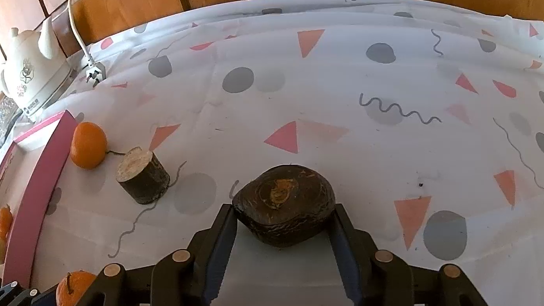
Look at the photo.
Drag the patterned cloth @ column 446, row 125 horizontally toward the nearest side edge of the frame. Which of its sides is at the back, right or left?
(a) left
(b) right
a

When the patterned cloth @ column 446, row 125 is dragged toward the photo's centre, which side of it trails, left or right?
(a) right
(b) left
a

